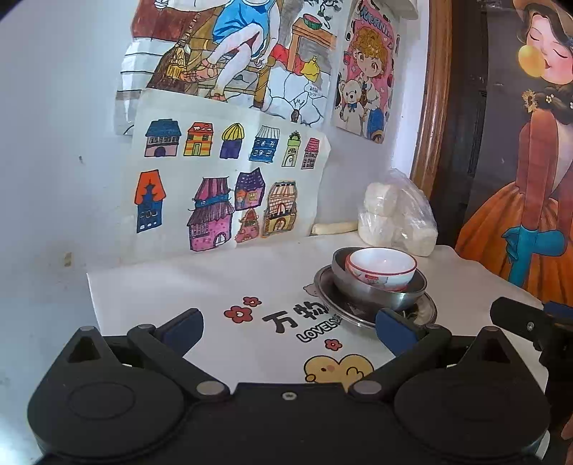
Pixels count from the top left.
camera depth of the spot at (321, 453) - 0.039 metres
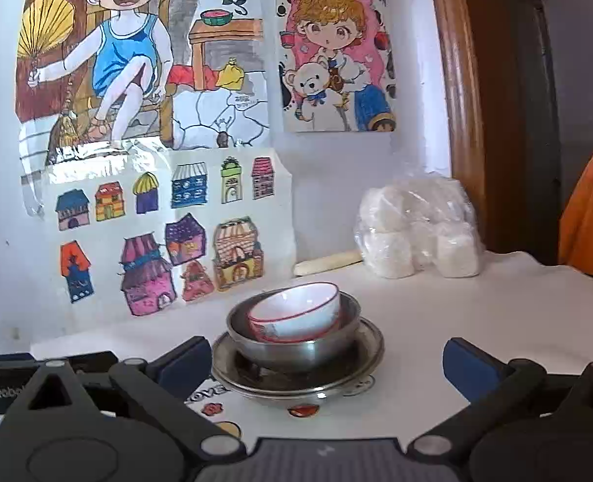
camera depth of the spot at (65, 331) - 0.420 metres
